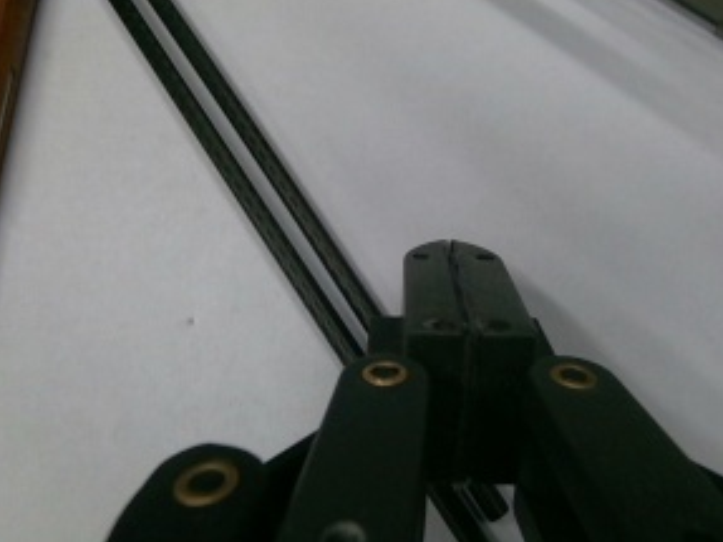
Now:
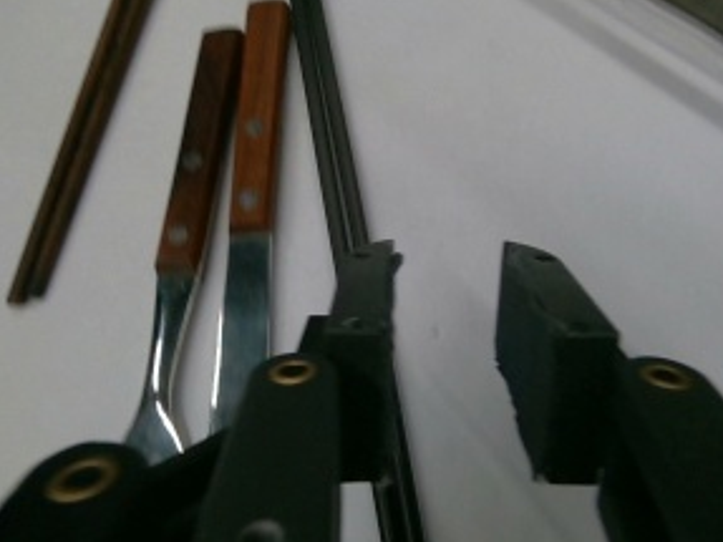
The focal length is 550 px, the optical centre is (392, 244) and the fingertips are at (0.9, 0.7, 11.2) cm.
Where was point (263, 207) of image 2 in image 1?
out of view
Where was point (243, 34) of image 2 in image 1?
out of view
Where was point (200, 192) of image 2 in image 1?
out of view
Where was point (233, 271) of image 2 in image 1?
out of view
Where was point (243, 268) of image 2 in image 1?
out of view
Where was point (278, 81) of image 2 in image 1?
[18, 1]
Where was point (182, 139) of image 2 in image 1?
out of view
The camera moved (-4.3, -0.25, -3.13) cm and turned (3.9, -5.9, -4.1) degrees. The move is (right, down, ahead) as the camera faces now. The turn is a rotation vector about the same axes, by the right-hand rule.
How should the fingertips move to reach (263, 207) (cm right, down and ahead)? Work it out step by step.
In image 1: out of view, so can't triangulate
Depth: about 16.1 cm
Right of the camera = (x - centre x) * depth / focal length = (263 - 392) * 16.1 / 550 = -3.8 cm
Down from the camera = (y - centre y) * depth / focal length = (207 - 244) * 16.1 / 550 = -1.1 cm
Offset = (right, down, depth) - fingertips = (-3.8, -1.1, 16.1) - (0.9, 0.7, 11.2) = (-4.7, -1.8, 4.9) cm
Would the fingertips close on that exact spot? no
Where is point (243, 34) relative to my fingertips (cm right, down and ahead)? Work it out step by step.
In image 1: out of view, so can't triangulate
Depth: about 20.0 cm
Right of the camera = (x - centre x) * depth / focal length = (243 - 392) * 20.0 / 550 = -5.4 cm
Down from the camera = (y - centre y) * depth / focal length = (34 - 244) * 20.0 / 550 = -7.6 cm
Offset = (right, down, depth) - fingertips = (-5.4, -7.6, 20.0) - (0.9, 0.7, 11.2) = (-6.3, -8.3, 8.8) cm
Would the fingertips close on that exact spot? no
